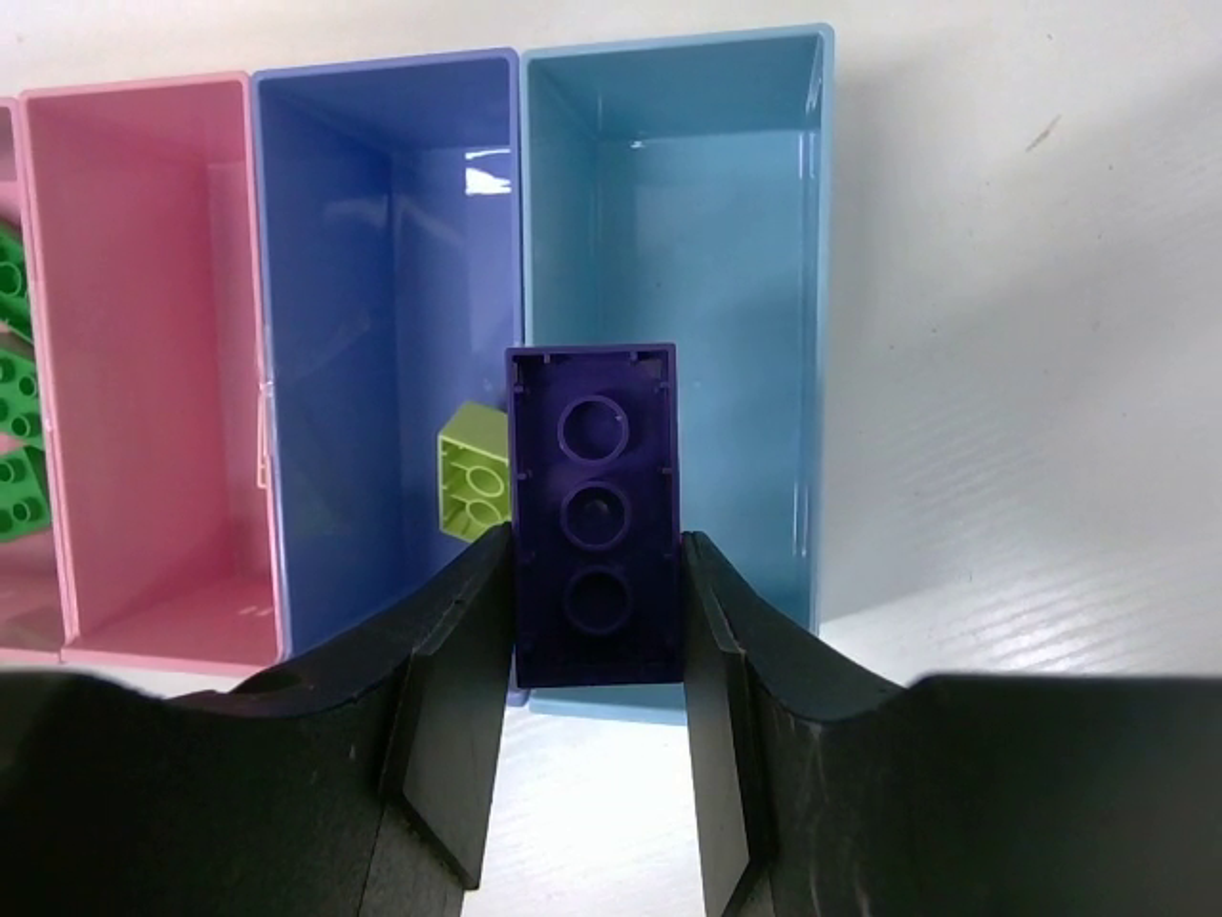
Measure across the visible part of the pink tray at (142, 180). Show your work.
Real size: about 16.5 cm
Opposite edges: (132, 84), (168, 666)
Size in pixels = sqrt((168 - 132)^2 + (666 - 84)^2) = 583 px
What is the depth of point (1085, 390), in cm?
22.9
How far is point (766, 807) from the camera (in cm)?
5.3
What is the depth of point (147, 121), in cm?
22.7
